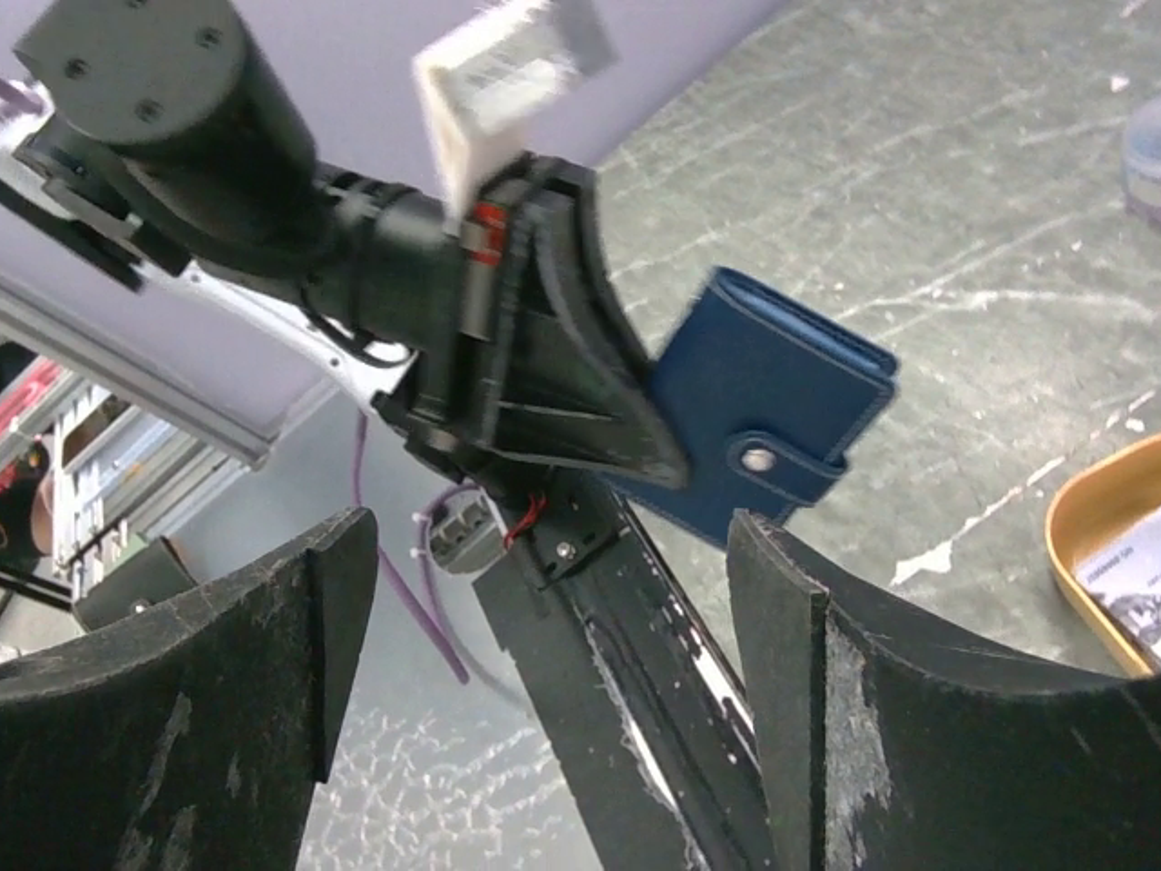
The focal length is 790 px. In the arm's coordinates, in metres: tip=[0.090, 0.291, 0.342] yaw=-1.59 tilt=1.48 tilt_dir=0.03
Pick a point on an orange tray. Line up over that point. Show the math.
Orange tray: pixel (1147, 472)
Going straight down, the gripper lands at: (897, 801)
Error right in the image ≈ 0.151 m
Error up in the image ≈ 0.129 m
Image right, in the arm's axes = (cos(yaw), sin(yaw)) = (cos(-1.59), sin(-1.59)) = (-0.019, -1.000)
Image up, in the arm's axes = (-sin(yaw), cos(yaw)) = (1.000, -0.019)
Move = error right * image right + error up * image up = 0.151 * (-0.019, -1.000) + 0.129 * (1.000, -0.019) = (0.126, -0.153) m
Target = tip + move = (0.090, 0.291) + (0.126, -0.153) = (0.216, 0.138) m
Distance to move = sqrt(0.126^2 + (-0.153)^2) = 0.198 m
Lined up before the move (within 0.02 m)? 0.198 >= 0.02, so no
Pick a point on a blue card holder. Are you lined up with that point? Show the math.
Blue card holder: pixel (768, 385)
Going straight down, the gripper lands at: (897, 801)
Error right in the image ≈ 0.019 m (measured parallel to the ground, though from here the point appears left of the landing spot)
Error up in the image ≈ 0.104 m
Image right, in the arm's axes = (cos(yaw), sin(yaw)) = (cos(-1.59), sin(-1.59)) = (-0.019, -1.000)
Image up, in the arm's axes = (-sin(yaw), cos(yaw)) = (1.000, -0.019)
Move = error right * image right + error up * image up = 0.019 * (-0.019, -1.000) + 0.104 * (1.000, -0.019) = (0.104, -0.021) m
Target = tip + move = (0.090, 0.291) + (0.104, -0.021) = (0.194, 0.270) m
Distance to move = sqrt(0.104^2 + (-0.021)^2) = 0.106 m
Lined up (within 0.02 m)? 0.106 >= 0.02, so no
